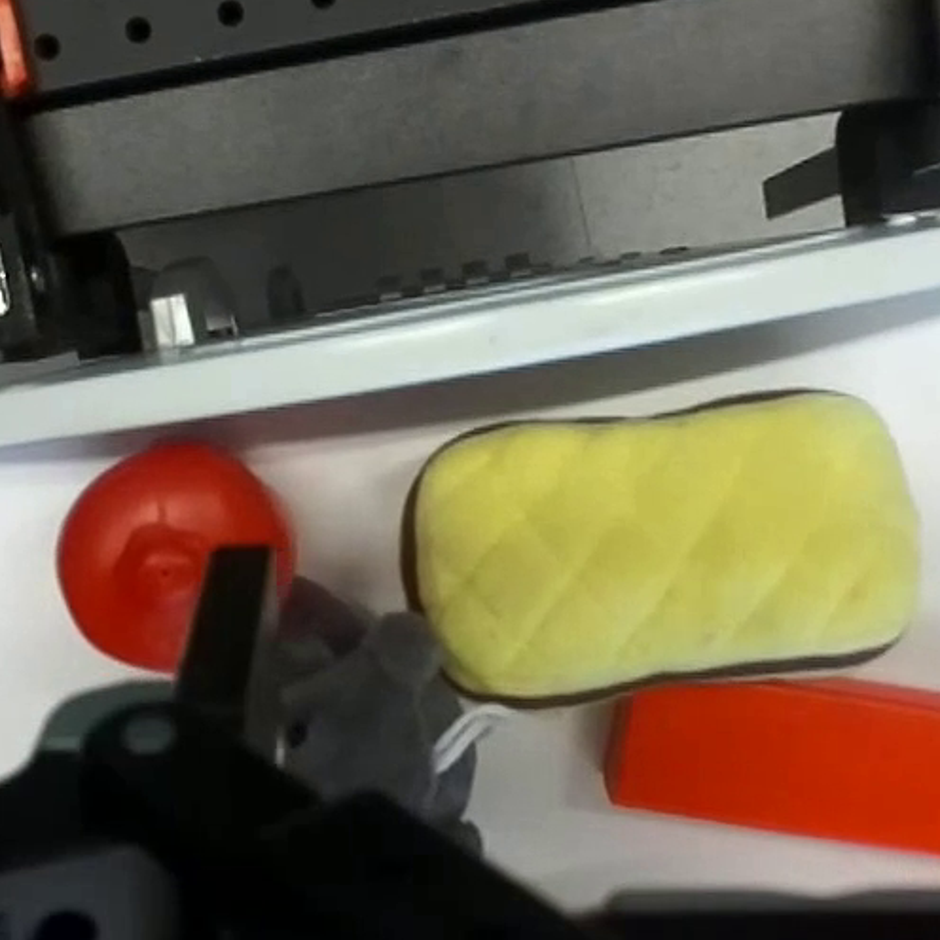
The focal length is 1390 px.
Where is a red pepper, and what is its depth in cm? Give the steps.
Location: (150, 531)
Opposite edges: (70, 614), (265, 487)
Size in the image = √((265 − 70)² + (614 − 487)²) = 233 px
True size ≈ 3.9 cm
Distance = focal length × true size ÷ size in the image = 1390 × 3.9 ÷ 233 = 23.3 cm
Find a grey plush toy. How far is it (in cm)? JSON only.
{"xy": [368, 713], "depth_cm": 22.8}
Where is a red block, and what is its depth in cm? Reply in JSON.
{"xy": [848, 766], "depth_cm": 26.3}
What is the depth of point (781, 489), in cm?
22.9
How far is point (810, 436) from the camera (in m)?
0.23
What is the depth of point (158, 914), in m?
0.11
